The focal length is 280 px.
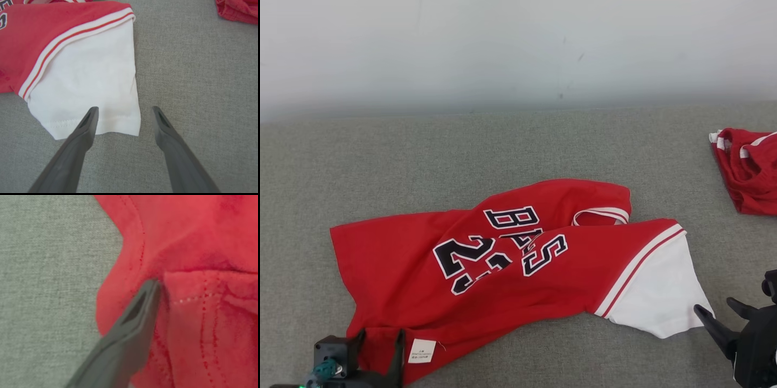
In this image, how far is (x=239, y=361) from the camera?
0.101 meters

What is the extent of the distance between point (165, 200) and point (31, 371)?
3.45 inches

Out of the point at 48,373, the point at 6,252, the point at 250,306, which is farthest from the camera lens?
the point at 6,252

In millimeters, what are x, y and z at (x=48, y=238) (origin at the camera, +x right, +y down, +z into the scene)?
(-38, -26, 149)

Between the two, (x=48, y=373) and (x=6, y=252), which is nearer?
(x=48, y=373)

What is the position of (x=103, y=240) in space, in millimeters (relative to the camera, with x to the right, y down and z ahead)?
(-12, -25, 141)

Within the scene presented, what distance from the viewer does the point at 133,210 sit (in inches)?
5.30

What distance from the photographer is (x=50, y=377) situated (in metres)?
0.125

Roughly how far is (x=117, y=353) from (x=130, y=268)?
4.9cm

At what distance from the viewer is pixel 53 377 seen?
0.124 m

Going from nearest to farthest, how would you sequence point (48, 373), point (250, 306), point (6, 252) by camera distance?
point (250, 306)
point (48, 373)
point (6, 252)

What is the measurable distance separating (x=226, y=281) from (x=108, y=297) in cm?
4.8

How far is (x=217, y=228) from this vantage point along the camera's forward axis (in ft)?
0.338

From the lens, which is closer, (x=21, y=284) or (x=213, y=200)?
(x=213, y=200)

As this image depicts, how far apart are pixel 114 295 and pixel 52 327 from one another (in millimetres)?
31

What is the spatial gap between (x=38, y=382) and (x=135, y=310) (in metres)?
0.056

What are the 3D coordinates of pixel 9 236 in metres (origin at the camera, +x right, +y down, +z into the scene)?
(-0.057, -0.028, 0.154)

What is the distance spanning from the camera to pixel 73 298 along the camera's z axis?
0.134 metres

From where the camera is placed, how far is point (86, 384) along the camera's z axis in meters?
0.072

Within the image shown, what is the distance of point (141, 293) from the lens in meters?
0.098

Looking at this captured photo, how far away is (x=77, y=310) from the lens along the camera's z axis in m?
0.131

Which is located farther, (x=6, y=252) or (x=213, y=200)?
(x=6, y=252)

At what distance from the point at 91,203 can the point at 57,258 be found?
0.034 m
